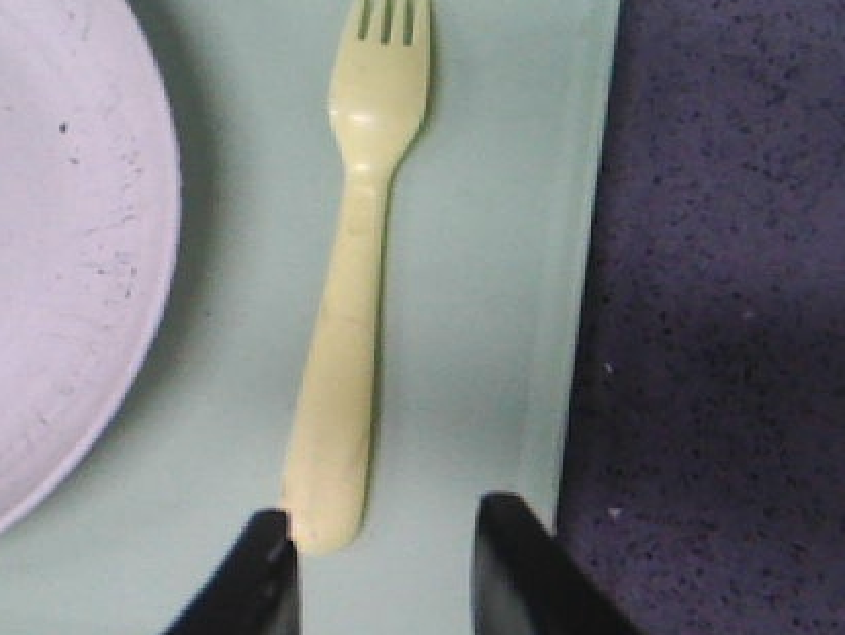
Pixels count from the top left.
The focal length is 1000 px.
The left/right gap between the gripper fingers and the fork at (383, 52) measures 0.003 m left.
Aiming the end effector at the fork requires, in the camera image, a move up.
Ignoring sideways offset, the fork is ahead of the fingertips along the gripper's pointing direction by 0.179 m.
